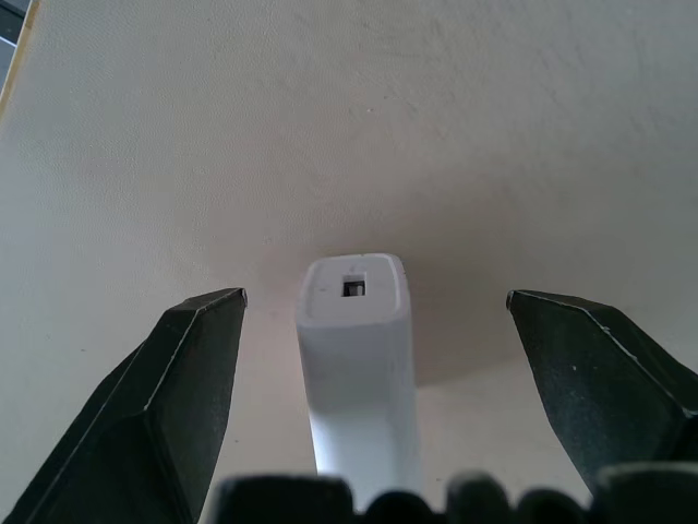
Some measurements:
How far away does the white charger at (358, 360) sit from the point where this was shot? (Unit: centimeters) No need to be exact. -> 8 centimeters
How far away does the spot at pixel (464, 119) sit from the point where this was shot? (Unit: centimeters) No need to be exact. -> 10 centimeters
How far away does the spot at pixel (171, 509) sit from the point where this was shot? (Unit: centimeters) No need to be exact. -> 6 centimeters
How far away does the spot at pixel (569, 25) sit from the point where this was shot? (Unit: centimeters) No need to be exact. -> 9 centimeters
How far away does the spot at pixel (70, 214) sit from the point where this was shot? (Unit: centimeters) No need to be exact. -> 12 centimeters
